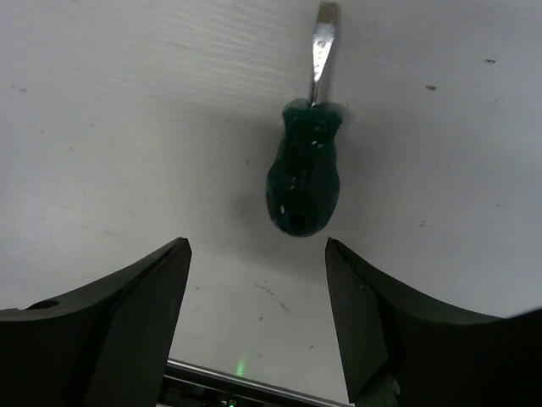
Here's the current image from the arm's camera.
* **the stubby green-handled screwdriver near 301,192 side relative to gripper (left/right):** right
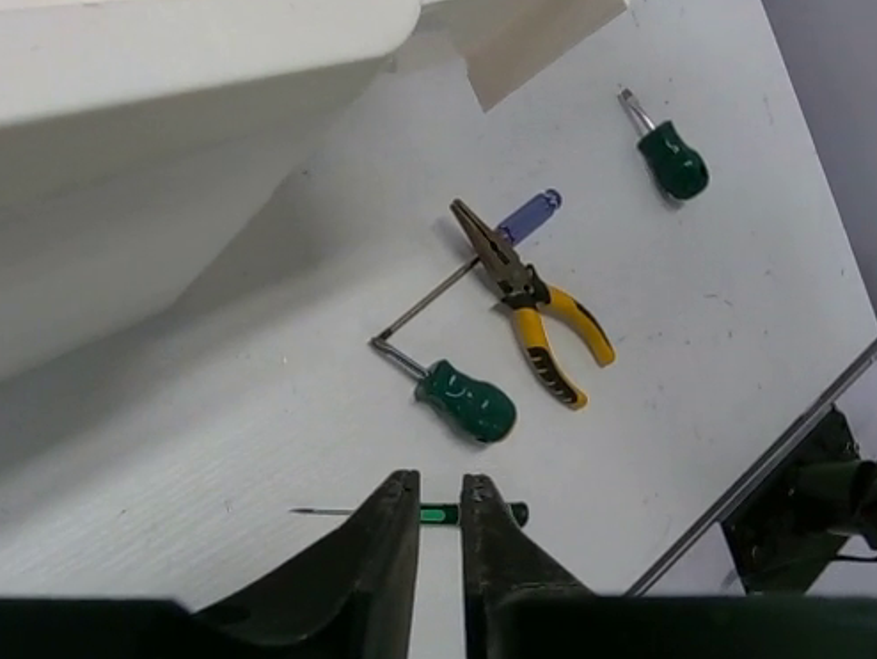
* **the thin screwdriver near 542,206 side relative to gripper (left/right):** right
